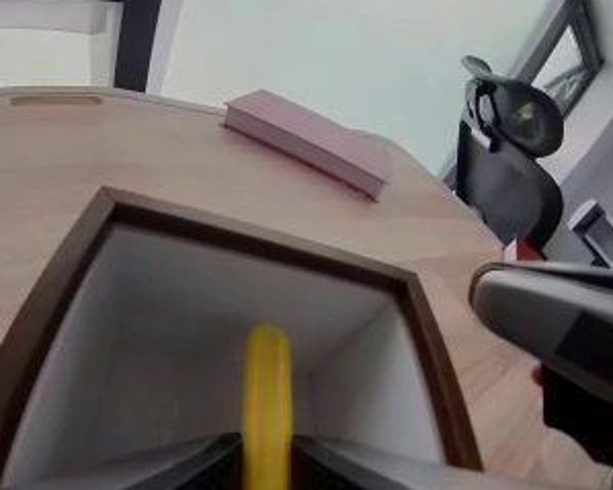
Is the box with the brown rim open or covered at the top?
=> Open
Between the point at (234, 253) and the point at (435, 296), what's closest to the camera?
=> The closer one is the point at (234, 253).
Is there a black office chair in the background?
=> Yes, there is
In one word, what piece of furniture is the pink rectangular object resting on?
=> Table
